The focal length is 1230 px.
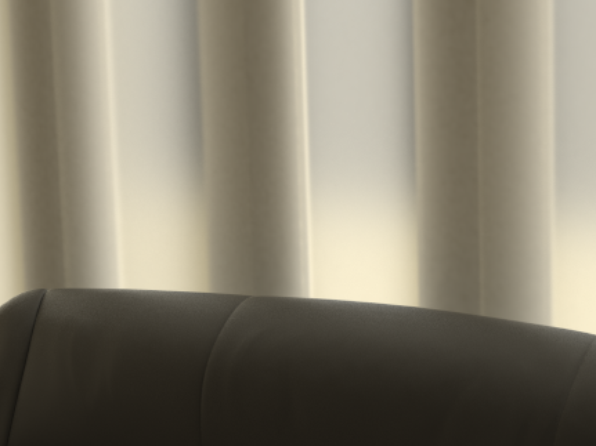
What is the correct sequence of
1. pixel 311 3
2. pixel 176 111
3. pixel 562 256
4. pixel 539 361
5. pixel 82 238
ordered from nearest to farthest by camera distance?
pixel 539 361 < pixel 562 256 < pixel 311 3 < pixel 176 111 < pixel 82 238

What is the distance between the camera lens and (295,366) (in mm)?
2335

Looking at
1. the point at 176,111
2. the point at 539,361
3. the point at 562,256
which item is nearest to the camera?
the point at 539,361

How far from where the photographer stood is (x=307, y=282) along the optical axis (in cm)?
272

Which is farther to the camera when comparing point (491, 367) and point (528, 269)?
point (528, 269)

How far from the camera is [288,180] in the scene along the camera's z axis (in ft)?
8.86

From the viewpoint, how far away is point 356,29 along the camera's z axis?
8.35 feet

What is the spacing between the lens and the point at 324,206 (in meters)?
2.67

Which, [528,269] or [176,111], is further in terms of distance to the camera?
[176,111]

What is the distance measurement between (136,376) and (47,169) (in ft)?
2.49

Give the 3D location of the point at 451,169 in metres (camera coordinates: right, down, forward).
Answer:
(0.31, -0.11, 2.50)

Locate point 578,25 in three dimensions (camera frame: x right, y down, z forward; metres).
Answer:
(0.54, -0.38, 2.31)

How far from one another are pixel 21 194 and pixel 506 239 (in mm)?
1278

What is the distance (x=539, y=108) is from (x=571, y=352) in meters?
0.50

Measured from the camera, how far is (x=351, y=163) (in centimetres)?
261

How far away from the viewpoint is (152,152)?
2.87 m

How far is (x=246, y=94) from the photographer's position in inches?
107

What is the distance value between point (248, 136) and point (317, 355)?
61 cm

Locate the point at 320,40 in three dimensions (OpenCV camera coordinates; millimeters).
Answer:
(47, -389, 2592)

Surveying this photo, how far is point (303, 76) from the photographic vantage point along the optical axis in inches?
104

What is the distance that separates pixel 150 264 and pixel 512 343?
3.39 feet

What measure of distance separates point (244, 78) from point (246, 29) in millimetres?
108
